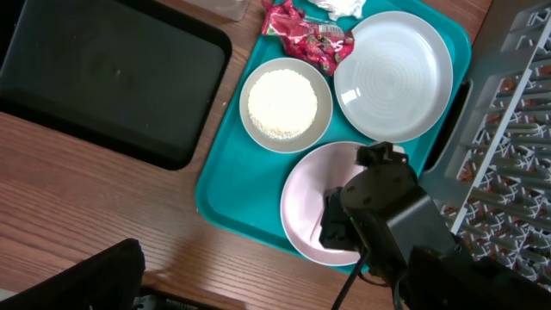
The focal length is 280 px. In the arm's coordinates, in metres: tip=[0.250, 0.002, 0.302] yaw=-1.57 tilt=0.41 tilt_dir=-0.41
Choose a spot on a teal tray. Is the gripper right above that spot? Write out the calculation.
Teal tray: at (245, 170)
Where the gripper would land: (238, 161)
Gap right in the picture ≈ 0.010 m
Gap up in the picture ≈ -0.014 m
Picture right, in the arm's axes = (cos(yaw), sin(yaw)) = (cos(-1.57), sin(-1.57)) = (0.001, -1.000)
Picture up, in the arm's axes = (-sin(yaw), cos(yaw)) = (1.000, 0.001)
Move = gap right × picture right + gap up × picture up = 0.010 × (0.001, -1.000) + (-0.014) × (1.000, 0.001) = (-0.014, -0.010) m
New position = tip + move = (0.250, 0.002) + (-0.014, -0.010) = (0.236, -0.008) m
Distance to move = √((-0.014)² + (-0.010)²) = 0.017 m
Lined up (within 0.02 m)? 0.017 < 0.02, so yes
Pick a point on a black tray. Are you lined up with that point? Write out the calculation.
Black tray: at (114, 64)
Where the gripper would land: (238, 161)
Gap right in the picture ≈ -0.162 m
Gap up in the picture ≈ 0.129 m
Picture right, in the arm's axes = (cos(yaw), sin(yaw)) = (cos(-1.57), sin(-1.57)) = (0.001, -1.000)
Picture up, in the arm's axes = (-sin(yaw), cos(yaw)) = (1.000, 0.001)
Move = gap right × picture right + gap up × picture up = -0.162 × (0.001, -1.000) + 0.129 × (1.000, 0.001) = (0.129, 0.162) m
New position = tip + move = (0.250, 0.002) + (0.129, 0.162) = (0.379, 0.164) m
Distance to move = √(0.129² + 0.162²) = 0.207 m
Lined up (within 0.02 m)? 0.207 ≥ 0.02, so no
